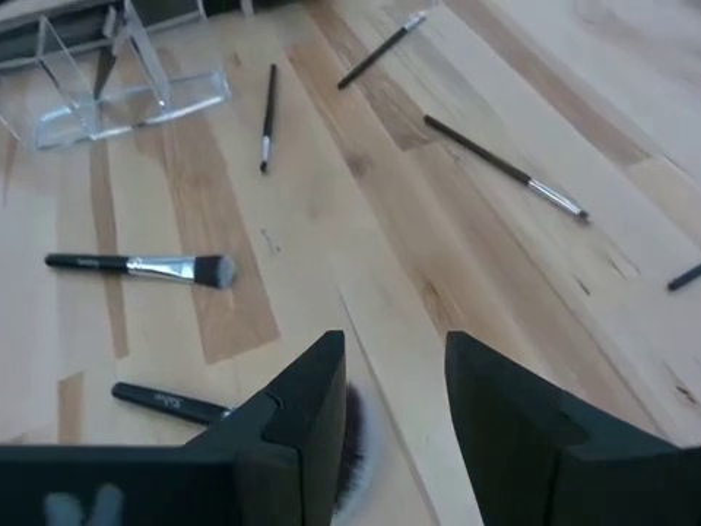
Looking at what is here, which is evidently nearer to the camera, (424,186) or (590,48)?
(424,186)

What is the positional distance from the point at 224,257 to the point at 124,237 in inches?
3.47

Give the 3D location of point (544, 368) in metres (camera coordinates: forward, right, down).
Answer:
(0.259, 0.106, 0.058)

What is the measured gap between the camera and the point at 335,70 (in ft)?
1.424

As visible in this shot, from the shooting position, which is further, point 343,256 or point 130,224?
point 130,224

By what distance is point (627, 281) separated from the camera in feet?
0.937

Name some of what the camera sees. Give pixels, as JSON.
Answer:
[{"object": "clear tray", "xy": [101, 81]}]

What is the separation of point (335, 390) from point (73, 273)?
308 mm

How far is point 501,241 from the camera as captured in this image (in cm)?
31.0

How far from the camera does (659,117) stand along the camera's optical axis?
1.193 feet

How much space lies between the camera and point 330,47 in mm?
456

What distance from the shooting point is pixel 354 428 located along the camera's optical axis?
25.0 cm

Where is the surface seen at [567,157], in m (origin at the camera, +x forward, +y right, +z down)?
(0.348, 0.160, -0.078)

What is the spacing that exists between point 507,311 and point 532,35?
11.71 inches

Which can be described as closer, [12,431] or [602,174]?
[12,431]

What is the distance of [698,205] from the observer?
31.3cm

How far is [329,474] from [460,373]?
0.031 m

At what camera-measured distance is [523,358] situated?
263mm
